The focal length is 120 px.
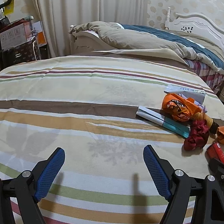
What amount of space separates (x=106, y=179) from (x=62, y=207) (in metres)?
0.057

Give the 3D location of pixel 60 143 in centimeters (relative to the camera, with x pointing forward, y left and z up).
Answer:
(14.7, 6.6, -4.0)

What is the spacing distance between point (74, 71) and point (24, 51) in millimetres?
851

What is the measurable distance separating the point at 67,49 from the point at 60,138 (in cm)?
195.1

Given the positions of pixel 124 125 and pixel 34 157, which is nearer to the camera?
pixel 34 157

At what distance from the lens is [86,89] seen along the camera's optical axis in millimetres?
237

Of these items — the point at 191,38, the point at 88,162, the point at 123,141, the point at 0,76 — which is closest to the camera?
the point at 88,162

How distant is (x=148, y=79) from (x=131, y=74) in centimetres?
4.5

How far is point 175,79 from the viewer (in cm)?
30.6

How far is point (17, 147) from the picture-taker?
0.429 feet

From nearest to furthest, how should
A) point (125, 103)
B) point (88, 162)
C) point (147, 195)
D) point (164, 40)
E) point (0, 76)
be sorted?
point (147, 195) < point (88, 162) < point (125, 103) < point (0, 76) < point (164, 40)

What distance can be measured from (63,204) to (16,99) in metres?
0.229

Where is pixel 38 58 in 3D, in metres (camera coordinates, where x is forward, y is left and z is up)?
(1.001, 0.723, 0.547)

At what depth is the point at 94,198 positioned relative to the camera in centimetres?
10.2

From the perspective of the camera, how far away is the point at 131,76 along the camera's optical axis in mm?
290

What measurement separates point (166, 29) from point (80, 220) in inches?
104.85

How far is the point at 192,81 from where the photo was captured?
31.3cm

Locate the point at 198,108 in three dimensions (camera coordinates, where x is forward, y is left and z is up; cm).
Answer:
(15.8, -13.3, 0.6)

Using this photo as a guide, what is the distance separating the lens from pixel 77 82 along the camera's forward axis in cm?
25.5

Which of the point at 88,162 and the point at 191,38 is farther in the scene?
the point at 191,38

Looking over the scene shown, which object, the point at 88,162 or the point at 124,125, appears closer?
the point at 88,162

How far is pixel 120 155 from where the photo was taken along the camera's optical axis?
0.141m

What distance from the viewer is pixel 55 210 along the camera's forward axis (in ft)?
0.278
